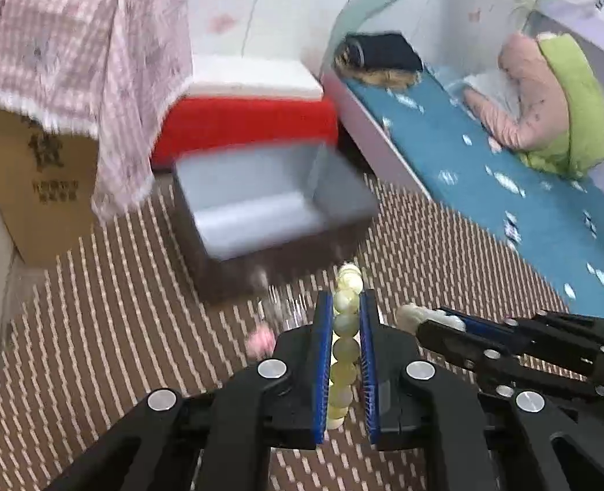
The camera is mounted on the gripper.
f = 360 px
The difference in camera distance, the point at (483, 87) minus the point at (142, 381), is 44 inches.
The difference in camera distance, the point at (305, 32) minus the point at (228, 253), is 45 inches.
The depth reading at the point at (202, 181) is 11 inches.
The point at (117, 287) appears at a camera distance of 10 inches.
